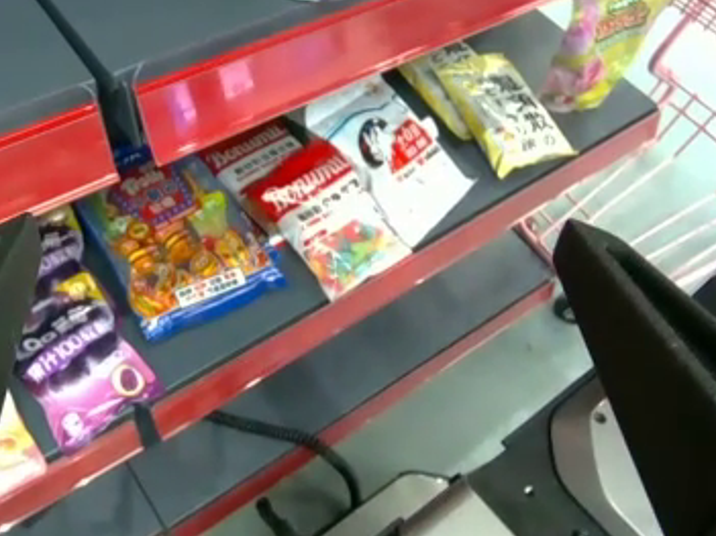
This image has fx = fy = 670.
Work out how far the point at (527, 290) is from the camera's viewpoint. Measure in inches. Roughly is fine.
It's roughly 54 in from the lens.
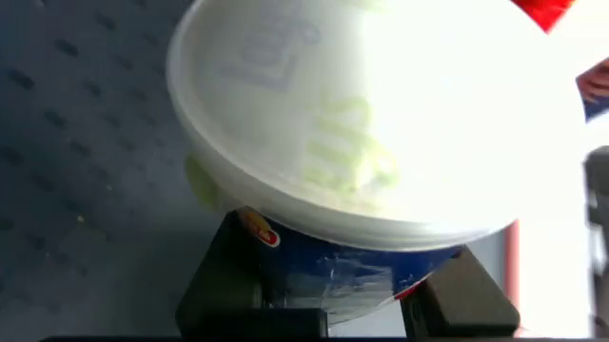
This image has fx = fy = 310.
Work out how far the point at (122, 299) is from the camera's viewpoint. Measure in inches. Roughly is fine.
It's roughly 8 in from the lens.
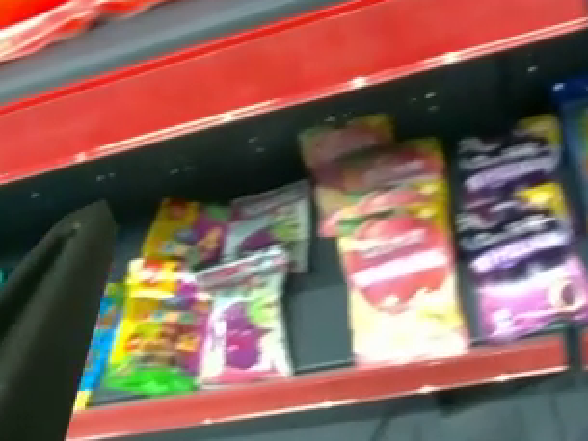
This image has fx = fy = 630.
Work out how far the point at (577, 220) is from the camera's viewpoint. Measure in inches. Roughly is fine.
It's roughly 25 in from the lens.
